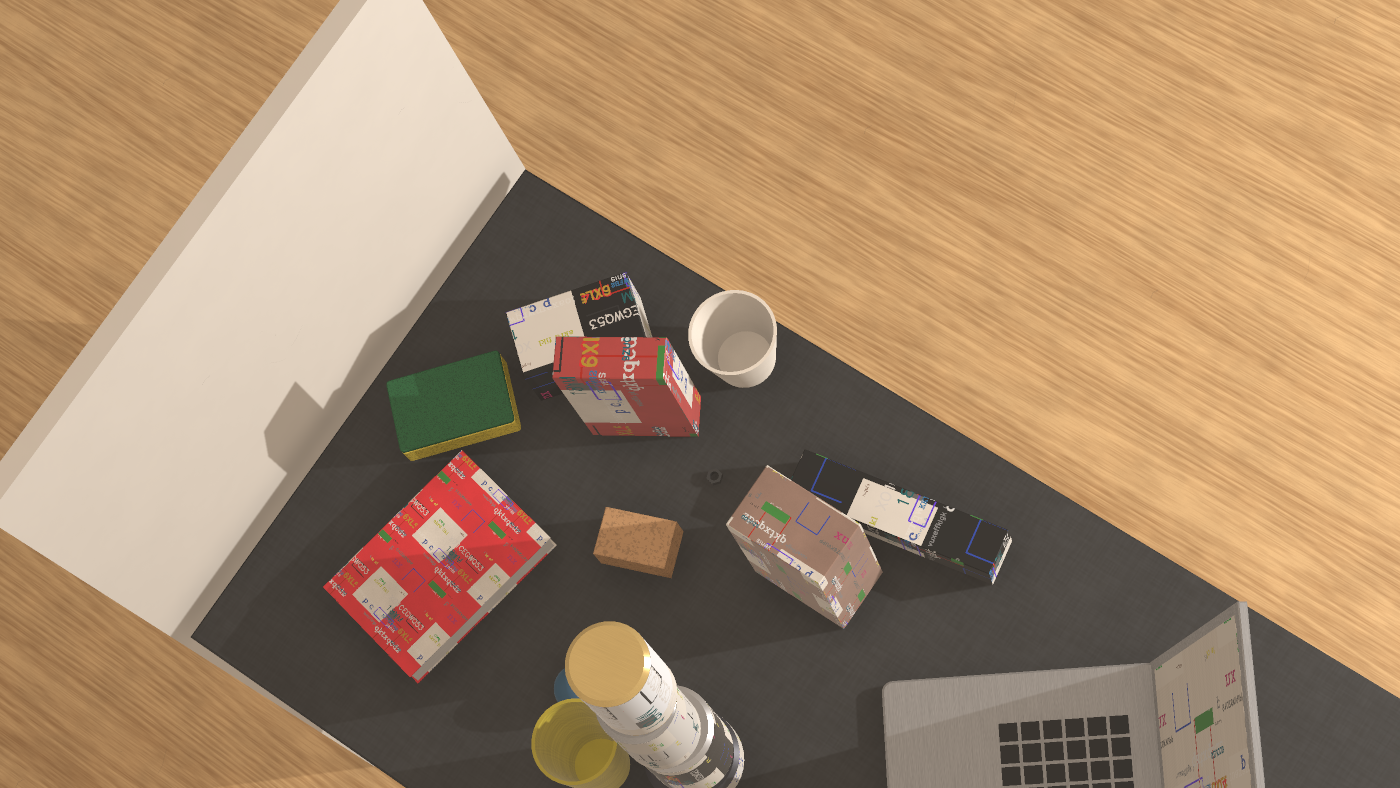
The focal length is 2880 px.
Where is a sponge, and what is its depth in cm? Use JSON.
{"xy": [453, 405], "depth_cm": 263.5}
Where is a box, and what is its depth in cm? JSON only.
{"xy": [805, 546], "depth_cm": 239.9}
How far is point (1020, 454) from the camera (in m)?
3.282
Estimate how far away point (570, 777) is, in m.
2.513
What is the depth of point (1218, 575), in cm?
320.2
